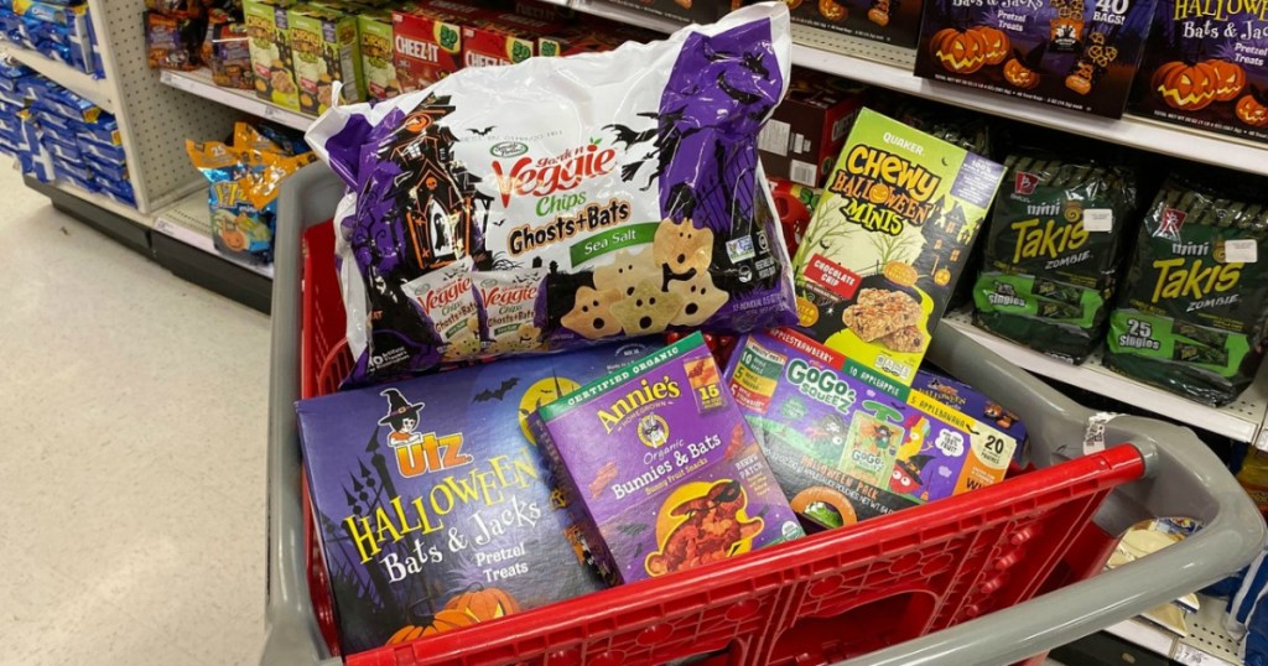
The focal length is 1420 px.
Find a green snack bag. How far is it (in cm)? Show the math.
Position in the image: (1054, 253)
Edges: (1034, 347), (1074, 161)
Size in pixels = √((1074 − 1034)² + (347 − 161)²) = 190 px
Physical size ≈ 26.0 cm
Depth = focal length × physical size / size in pixels = 1420 × 26.0 / 190 = 194.3 cm
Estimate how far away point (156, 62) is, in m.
2.894
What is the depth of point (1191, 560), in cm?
122.8
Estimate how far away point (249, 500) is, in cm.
248.2
